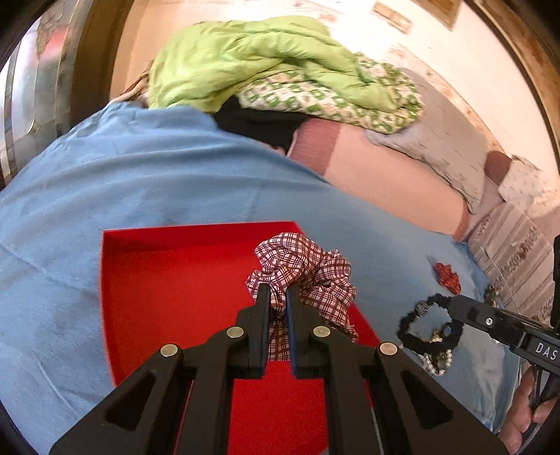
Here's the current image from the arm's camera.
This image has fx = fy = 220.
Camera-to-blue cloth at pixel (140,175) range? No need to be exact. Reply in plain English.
The z-distance from the camera to the blue cloth at pixel (140,175) is 26 cm.
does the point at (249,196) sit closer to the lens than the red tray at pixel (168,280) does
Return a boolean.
false
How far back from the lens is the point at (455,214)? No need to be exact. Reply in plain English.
The camera sees the point at (455,214) at a depth of 65 cm.
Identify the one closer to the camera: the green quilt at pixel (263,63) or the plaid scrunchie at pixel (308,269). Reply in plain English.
In the comparison between the green quilt at pixel (263,63) and the plaid scrunchie at pixel (308,269), the closer to the camera is the plaid scrunchie.
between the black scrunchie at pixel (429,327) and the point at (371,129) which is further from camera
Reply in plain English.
When the black scrunchie at pixel (429,327) and the point at (371,129) are compared by camera distance, the farther is the point at (371,129).
